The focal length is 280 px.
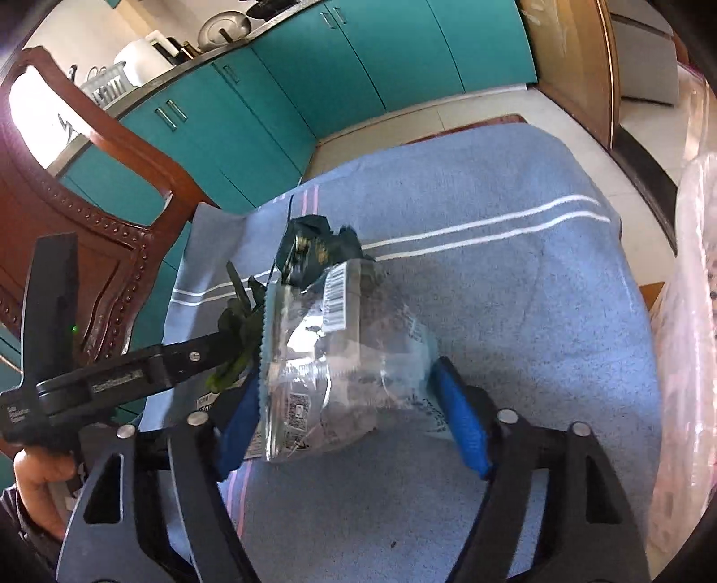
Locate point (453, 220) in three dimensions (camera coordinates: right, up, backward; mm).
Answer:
(64, 46, -167)

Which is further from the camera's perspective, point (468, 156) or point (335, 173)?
point (335, 173)

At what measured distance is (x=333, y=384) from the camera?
88 millimetres

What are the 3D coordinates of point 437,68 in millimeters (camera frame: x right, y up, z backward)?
(390, 1055, -946)

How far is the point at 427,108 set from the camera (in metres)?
1.139

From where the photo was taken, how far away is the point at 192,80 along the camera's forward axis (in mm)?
611

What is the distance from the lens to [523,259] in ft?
0.427

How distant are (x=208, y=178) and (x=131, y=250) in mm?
602

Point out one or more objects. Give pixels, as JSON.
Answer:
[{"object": "clear plastic bag", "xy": [323, 359]}]

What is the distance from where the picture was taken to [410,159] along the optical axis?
0.216m

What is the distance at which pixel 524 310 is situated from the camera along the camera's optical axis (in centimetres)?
11.8

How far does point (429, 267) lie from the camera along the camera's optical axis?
16.0 centimetres

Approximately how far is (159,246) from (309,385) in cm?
28.3

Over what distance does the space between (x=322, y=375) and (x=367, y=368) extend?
16 mm

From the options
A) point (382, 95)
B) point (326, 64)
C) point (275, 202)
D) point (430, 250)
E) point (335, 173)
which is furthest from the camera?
point (382, 95)

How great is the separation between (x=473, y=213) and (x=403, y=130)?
3.874 ft

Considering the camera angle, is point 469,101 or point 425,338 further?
point 469,101

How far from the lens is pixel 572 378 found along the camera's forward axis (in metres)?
0.088
